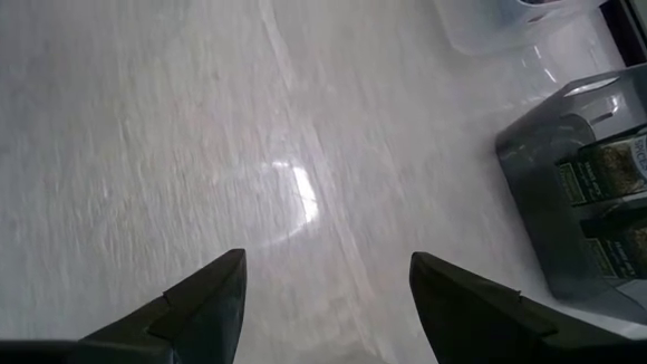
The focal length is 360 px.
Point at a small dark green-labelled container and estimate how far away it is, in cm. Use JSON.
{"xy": [602, 174], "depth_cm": 27.4}
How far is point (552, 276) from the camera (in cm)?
32.4
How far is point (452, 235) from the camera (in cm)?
32.7
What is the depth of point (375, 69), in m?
0.349
